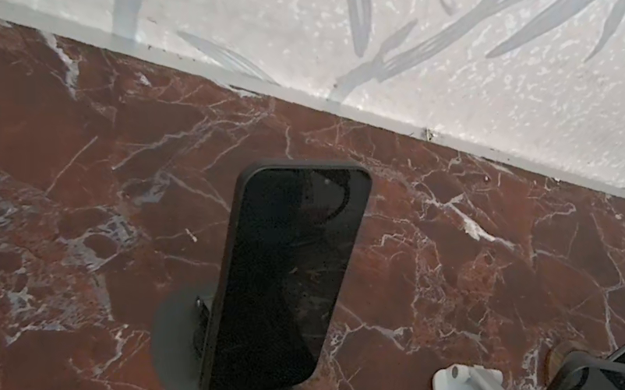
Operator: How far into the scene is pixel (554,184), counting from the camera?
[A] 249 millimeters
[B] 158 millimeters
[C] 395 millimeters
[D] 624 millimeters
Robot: D
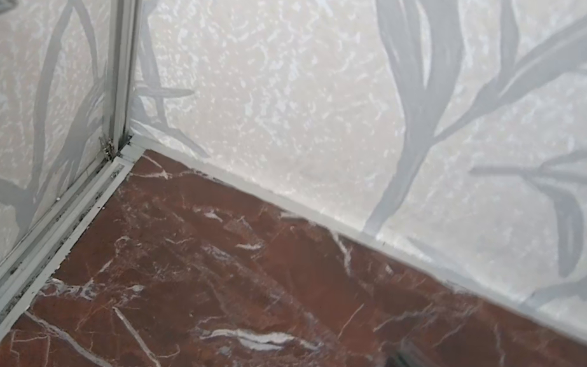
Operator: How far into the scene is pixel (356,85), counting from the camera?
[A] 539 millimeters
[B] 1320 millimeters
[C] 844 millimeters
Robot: A
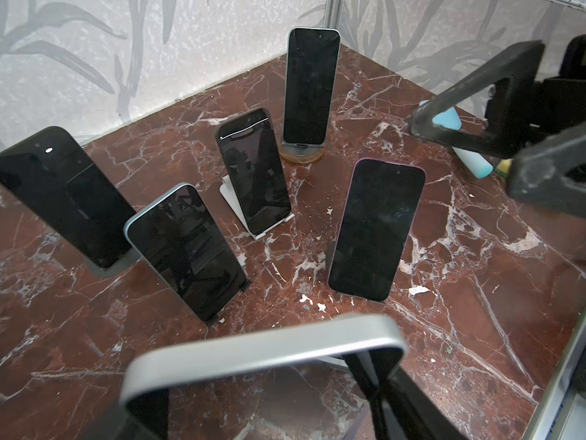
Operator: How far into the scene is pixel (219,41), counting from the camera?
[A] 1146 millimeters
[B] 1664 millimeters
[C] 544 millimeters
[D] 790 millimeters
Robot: C
